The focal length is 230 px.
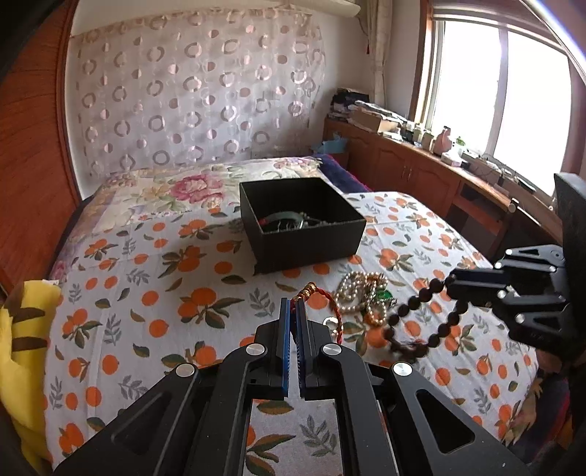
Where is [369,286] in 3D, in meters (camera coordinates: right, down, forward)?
(0.086, 0.041, 0.239)

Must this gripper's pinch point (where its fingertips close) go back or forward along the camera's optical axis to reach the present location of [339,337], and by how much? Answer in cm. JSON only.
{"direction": "forward", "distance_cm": 6.3}

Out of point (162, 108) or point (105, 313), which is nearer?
point (105, 313)

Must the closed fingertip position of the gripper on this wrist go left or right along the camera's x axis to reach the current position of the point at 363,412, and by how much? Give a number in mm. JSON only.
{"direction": "right", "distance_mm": 19}

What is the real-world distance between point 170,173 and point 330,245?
1.187 m

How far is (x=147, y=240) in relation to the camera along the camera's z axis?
271mm

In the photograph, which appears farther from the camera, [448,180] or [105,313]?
[448,180]

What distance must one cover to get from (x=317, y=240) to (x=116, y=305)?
9.34 inches

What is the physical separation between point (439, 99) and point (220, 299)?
217.8 cm

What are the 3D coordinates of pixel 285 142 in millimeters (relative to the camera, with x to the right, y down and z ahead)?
(-66, -1023, 1987)

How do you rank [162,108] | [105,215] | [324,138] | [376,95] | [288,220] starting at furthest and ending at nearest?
[324,138] → [376,95] → [162,108] → [105,215] → [288,220]

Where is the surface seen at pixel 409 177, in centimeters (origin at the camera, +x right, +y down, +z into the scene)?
(79.6, -49.2, 133.3)

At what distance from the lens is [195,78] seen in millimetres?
1309

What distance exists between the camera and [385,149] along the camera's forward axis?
1.464 m

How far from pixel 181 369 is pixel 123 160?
2150 mm

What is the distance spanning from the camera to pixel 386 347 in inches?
7.39

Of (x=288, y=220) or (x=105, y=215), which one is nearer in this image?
(x=288, y=220)

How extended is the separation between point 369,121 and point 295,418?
191.8 centimetres

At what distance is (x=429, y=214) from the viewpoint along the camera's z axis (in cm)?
41.6

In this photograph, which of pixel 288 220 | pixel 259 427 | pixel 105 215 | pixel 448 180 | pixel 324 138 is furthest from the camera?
pixel 324 138

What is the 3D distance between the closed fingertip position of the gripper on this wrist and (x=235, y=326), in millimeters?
91

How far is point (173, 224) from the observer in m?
0.304

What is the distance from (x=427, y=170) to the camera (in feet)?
3.895

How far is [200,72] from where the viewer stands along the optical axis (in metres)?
1.293

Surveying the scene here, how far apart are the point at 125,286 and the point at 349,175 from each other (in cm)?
123.7

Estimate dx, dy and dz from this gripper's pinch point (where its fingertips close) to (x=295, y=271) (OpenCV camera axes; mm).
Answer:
(3, -9, 126)

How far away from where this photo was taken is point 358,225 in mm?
250
